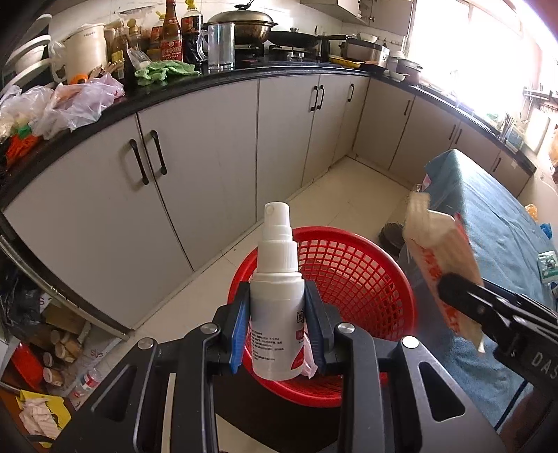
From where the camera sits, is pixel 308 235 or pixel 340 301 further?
pixel 340 301

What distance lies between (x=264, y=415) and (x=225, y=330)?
0.991 ft

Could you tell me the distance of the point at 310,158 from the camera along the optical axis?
3.780 feet

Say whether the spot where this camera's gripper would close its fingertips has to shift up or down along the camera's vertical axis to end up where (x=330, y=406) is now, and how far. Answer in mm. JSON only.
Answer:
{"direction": "down", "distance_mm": 114}

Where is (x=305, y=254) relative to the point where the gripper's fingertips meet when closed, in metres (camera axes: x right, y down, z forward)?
(0.038, -0.003, 0.158)

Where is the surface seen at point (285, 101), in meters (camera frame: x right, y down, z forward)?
(0.028, -0.491, 0.701)

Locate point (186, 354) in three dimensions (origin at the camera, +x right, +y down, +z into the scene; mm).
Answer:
(-32, 43, 60)

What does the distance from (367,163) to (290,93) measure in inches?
45.81

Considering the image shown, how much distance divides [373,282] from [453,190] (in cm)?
24.6

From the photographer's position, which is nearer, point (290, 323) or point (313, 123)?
point (290, 323)

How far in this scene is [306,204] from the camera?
1.251 m

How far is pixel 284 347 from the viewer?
0.326 feet

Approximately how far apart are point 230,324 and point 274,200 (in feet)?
3.376

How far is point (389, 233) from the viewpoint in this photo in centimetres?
105.2

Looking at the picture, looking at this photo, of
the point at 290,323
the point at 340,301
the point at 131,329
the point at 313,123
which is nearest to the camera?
the point at 290,323

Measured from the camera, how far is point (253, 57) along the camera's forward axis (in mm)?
648

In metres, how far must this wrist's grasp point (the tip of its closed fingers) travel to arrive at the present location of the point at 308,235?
0.143

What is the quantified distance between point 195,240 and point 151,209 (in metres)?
0.258

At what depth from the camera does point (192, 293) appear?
0.847 m

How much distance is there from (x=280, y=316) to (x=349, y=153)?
181.4 cm

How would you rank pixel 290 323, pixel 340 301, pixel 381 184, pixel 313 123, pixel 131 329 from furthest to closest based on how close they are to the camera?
1. pixel 381 184
2. pixel 313 123
3. pixel 131 329
4. pixel 340 301
5. pixel 290 323

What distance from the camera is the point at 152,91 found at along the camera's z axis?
1.090ft

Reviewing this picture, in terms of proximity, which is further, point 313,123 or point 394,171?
point 394,171

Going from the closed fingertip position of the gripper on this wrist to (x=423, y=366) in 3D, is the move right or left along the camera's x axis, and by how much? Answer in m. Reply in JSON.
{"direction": "right", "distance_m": 0.051}

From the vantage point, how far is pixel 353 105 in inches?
46.39

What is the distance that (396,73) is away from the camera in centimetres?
108.4

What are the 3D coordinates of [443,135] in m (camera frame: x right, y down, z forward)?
(1.146, -0.665, 1.039)
